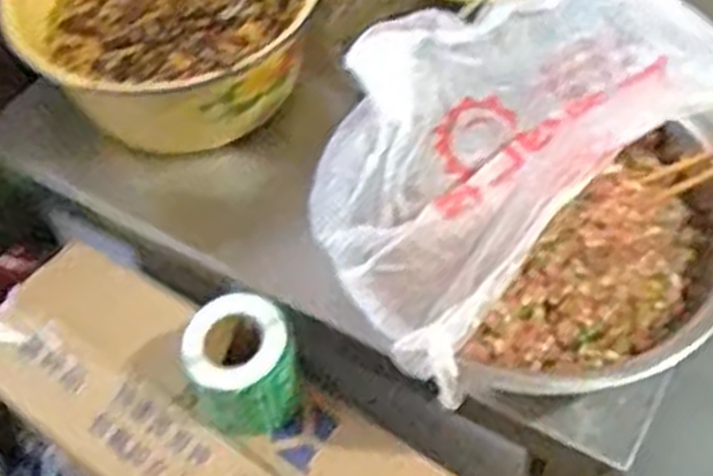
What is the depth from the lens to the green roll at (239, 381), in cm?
68.9
